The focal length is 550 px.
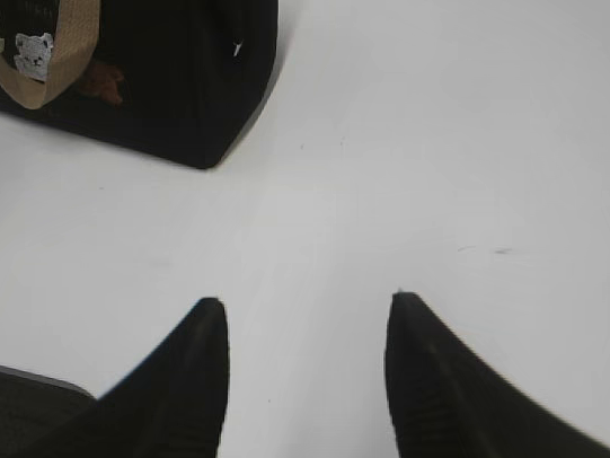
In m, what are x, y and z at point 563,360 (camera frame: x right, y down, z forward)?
(0.162, 0.082, 0.347)

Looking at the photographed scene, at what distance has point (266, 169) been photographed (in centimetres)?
43.2

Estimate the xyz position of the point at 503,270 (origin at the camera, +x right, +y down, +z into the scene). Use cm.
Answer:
(13.8, 2.9, 38.3)

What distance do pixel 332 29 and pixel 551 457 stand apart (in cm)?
51.5

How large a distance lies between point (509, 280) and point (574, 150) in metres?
0.143

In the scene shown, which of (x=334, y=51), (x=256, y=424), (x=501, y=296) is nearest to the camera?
(x=256, y=424)

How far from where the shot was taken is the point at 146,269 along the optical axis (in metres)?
0.382

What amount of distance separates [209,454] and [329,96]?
16.18 inches

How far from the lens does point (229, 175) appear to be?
1.407ft

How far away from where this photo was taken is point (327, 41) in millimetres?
522

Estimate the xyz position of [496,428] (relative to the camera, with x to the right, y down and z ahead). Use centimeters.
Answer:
(2.5, 2.6, 7.2)

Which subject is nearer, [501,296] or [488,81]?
[501,296]

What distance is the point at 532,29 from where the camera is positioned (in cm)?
53.6

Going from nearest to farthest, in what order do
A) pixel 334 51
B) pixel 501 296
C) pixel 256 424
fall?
pixel 256 424, pixel 501 296, pixel 334 51

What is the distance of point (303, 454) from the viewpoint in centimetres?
31.5

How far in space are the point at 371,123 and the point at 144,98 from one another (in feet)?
0.599

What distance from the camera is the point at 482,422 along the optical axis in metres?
0.074

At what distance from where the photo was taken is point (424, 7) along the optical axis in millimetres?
554

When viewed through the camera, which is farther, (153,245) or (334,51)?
(334,51)

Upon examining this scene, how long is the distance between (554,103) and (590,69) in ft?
0.208

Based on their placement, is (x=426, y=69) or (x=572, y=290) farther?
(x=426, y=69)

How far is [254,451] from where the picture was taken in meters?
0.315

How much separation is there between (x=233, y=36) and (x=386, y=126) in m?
0.148
